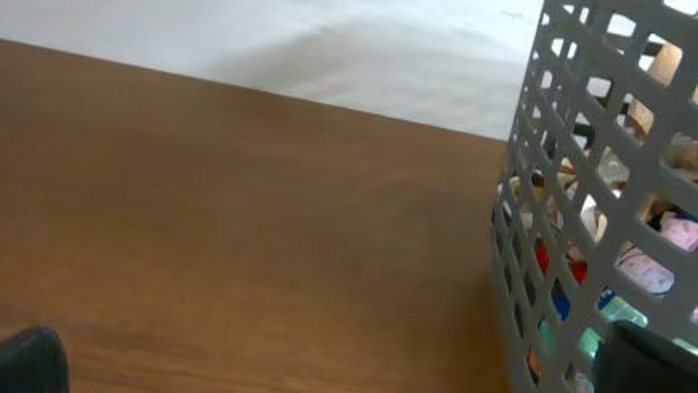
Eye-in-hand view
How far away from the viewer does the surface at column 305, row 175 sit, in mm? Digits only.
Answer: 479
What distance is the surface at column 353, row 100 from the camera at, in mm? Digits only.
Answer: 622
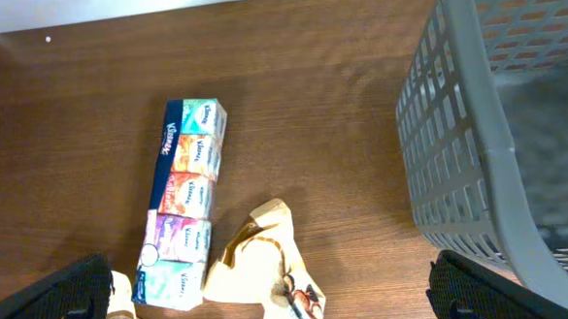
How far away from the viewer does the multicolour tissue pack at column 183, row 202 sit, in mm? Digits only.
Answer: 389
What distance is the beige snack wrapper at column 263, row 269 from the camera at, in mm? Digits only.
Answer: 386
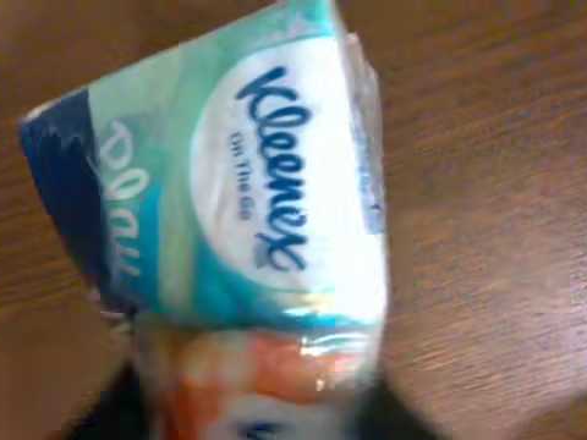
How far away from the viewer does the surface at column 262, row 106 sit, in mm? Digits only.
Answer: 62
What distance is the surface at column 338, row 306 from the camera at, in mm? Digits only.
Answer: 66
